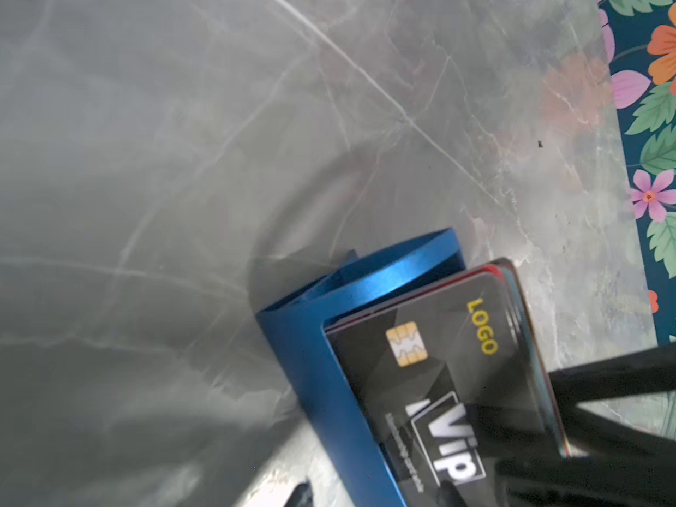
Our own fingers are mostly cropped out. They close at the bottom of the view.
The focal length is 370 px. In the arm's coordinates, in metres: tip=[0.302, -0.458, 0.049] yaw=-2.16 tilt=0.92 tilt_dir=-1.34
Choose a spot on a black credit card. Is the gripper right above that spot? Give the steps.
Black credit card: pixel (436, 355)
Spot straight below the gripper: (351, 482)
Offset right in the image ≈ 0.003 m
Offset up in the image ≈ 0.035 m
Image right, in the arm's axes = (cos(yaw), sin(yaw)) = (cos(-2.16), sin(-2.16)) = (-0.556, -0.831)
Image up, in the arm's axes = (-sin(yaw), cos(yaw)) = (0.831, -0.556)
Move = offset right * image right + offset up * image up = 0.003 * (-0.556, -0.831) + 0.035 * (0.831, -0.556) = (0.027, -0.022) m
Target = tip + move = (0.302, -0.458) + (0.027, -0.022) = (0.329, -0.480) m
Distance to move = sqrt(0.027^2 + (-0.022)^2) = 0.035 m
Lined up (within 0.02 m)? 0.035 >= 0.02, so no
